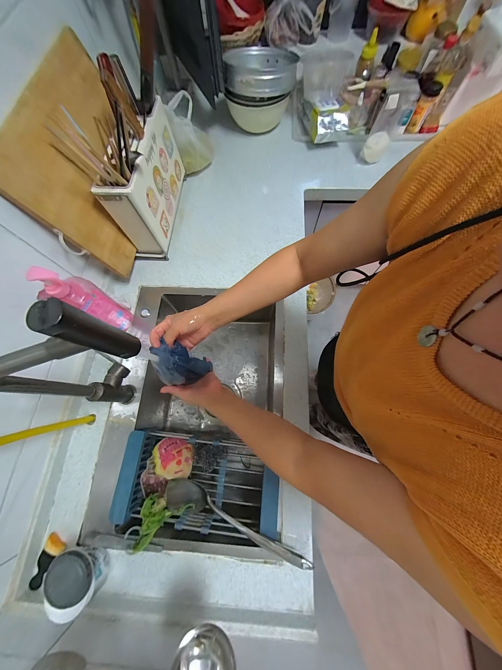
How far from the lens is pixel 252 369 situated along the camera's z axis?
795 mm

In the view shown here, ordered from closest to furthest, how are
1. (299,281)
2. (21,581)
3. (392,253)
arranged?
(392,253)
(299,281)
(21,581)

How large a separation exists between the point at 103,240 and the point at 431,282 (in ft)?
2.23

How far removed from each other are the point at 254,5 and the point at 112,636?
1.87 m

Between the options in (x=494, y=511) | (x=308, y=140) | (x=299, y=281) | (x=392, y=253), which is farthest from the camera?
(x=308, y=140)

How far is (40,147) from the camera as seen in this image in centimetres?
43.8

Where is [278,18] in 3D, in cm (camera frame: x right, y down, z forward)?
(10.2, -116.6, 79.8)

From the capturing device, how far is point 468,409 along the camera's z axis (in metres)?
0.16

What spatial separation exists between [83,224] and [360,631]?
74.13 inches

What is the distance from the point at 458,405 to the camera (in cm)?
17.0

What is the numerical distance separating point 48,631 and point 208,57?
4.720ft

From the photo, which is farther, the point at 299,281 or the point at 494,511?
the point at 299,281

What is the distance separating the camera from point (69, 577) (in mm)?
391

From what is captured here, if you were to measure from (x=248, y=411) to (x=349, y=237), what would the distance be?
1.069 feet

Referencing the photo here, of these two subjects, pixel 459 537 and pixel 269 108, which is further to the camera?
pixel 269 108

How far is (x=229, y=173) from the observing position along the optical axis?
32.42 inches

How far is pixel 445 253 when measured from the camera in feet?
0.63

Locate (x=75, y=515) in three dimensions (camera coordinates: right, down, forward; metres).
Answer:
(-0.408, 0.421, 0.504)

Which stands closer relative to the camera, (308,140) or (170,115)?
(170,115)

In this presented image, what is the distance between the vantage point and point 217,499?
0.56m

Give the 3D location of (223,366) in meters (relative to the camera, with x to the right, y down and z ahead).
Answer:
(-0.098, 0.115, 0.786)

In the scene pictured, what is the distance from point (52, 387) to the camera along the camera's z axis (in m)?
0.37

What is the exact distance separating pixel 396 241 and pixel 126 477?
0.70m
